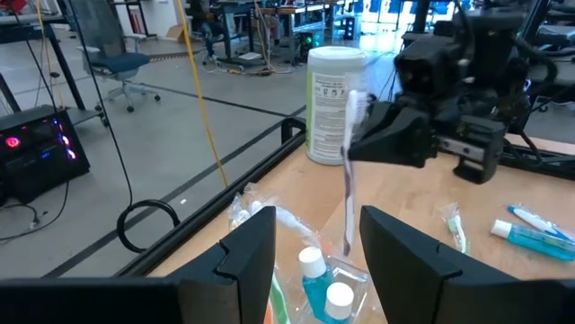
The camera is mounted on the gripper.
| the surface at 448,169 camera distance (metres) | 0.57 |
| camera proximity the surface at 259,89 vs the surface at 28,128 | surface at 28,128 |
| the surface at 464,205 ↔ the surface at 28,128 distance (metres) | 2.41 |
